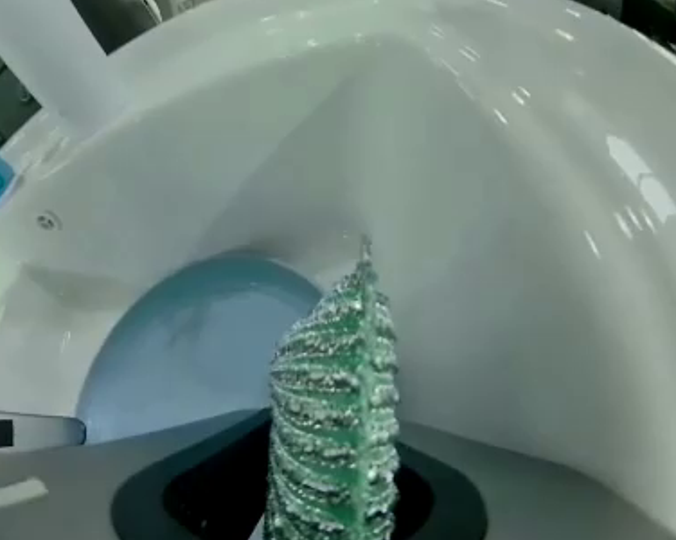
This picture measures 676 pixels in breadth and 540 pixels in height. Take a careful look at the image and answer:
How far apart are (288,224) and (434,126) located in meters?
0.112

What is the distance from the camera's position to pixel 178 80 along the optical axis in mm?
119

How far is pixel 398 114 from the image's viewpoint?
0.399 feet

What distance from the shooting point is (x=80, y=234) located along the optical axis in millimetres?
170

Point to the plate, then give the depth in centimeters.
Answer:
(182, 348), 20.3 centimeters

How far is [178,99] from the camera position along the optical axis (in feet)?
0.380

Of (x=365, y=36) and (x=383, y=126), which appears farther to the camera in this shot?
(x=383, y=126)

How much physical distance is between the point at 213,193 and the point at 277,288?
0.274 feet

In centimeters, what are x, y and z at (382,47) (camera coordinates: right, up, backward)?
(2.2, 10.0, -10.4)

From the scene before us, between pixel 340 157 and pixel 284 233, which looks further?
pixel 284 233

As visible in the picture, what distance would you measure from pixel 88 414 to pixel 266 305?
20.0 cm

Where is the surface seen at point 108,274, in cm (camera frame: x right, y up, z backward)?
(-22.0, -0.3, -20.9)

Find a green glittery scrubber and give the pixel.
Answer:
(331, 450)

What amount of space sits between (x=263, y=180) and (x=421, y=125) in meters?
0.096

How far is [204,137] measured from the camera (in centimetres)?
13.4

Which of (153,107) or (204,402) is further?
(204,402)

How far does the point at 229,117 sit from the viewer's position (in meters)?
0.127

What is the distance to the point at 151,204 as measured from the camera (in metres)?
0.162

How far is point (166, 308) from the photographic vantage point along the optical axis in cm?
21.5
